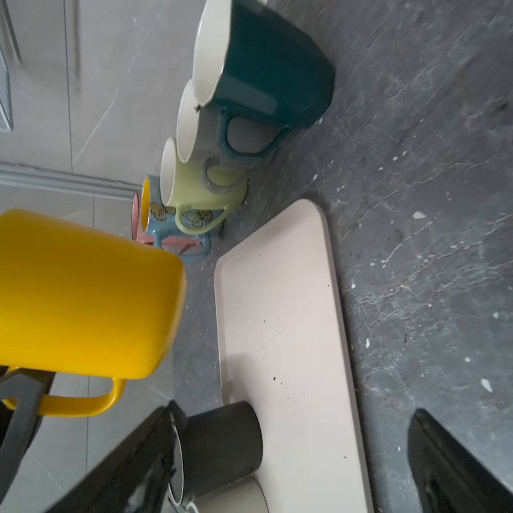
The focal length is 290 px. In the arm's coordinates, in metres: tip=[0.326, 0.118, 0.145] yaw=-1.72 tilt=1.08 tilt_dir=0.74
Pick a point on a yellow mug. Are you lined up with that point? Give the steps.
Yellow mug: pixel (45, 308)
Spot straight below the gripper: (472, 363)
Offset right in the image ≈ -0.108 m
Offset up in the image ≈ 0.032 m
Image right, in the arm's axes = (cos(yaw), sin(yaw)) = (cos(-1.72), sin(-1.72)) = (-0.149, -0.989)
Image up, in the arm's axes = (-sin(yaw), cos(yaw)) = (0.989, -0.149)
Move = offset right × image right + offset up × image up = -0.108 × (-0.149, -0.989) + 0.032 × (0.989, -0.149) = (0.048, 0.102) m
Goal = tip + move = (0.326, 0.118) + (0.048, 0.102) = (0.374, 0.220) m
Length of the move = √(0.048² + 0.102²) = 0.113 m
Lined up (within 0.02 m)? 0.113 ≥ 0.02, so no
